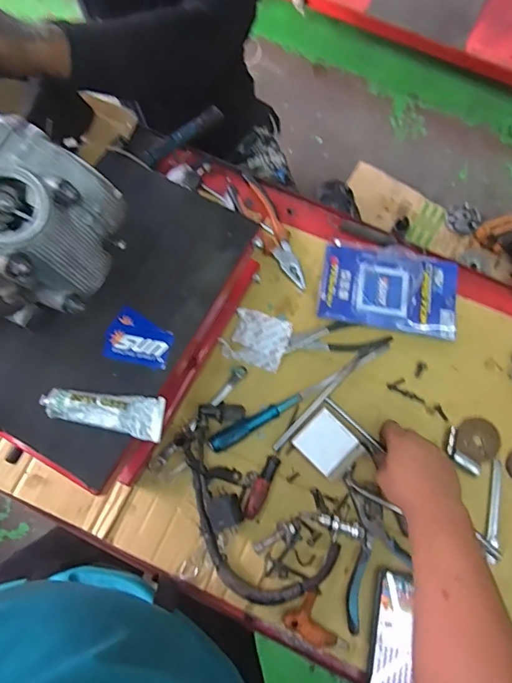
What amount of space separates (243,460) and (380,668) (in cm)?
30.3

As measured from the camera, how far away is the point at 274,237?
0.717 meters

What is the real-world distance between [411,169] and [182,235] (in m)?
1.225

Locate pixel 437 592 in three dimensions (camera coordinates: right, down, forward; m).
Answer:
(0.156, 0.216, 0.400)

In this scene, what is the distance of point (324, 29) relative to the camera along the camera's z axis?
1570 mm

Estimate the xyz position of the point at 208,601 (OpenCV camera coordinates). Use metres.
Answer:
(-0.063, 0.344, 0.617)

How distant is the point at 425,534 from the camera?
17.71 inches

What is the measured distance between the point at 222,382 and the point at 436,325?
32.2 centimetres

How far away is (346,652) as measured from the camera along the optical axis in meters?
0.584

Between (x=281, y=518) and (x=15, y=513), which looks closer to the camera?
(x=281, y=518)

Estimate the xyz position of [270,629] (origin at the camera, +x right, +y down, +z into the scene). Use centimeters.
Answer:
(1.9, 37.2, 60.3)

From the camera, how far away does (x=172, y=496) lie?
25.28 inches

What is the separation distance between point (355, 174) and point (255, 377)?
106.9 centimetres

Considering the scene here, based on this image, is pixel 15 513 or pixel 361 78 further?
pixel 361 78

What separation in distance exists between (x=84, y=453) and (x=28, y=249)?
10.89 inches

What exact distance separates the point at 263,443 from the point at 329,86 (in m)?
1.411

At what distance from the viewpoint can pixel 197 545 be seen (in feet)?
2.051

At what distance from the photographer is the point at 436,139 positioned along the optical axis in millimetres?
1545

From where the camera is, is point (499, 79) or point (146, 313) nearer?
point (146, 313)

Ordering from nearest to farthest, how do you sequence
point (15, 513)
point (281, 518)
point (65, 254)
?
point (65, 254)
point (281, 518)
point (15, 513)

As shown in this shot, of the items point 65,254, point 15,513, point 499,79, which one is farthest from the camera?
point 499,79

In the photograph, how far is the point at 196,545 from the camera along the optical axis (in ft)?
2.052

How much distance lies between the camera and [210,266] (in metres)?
0.552
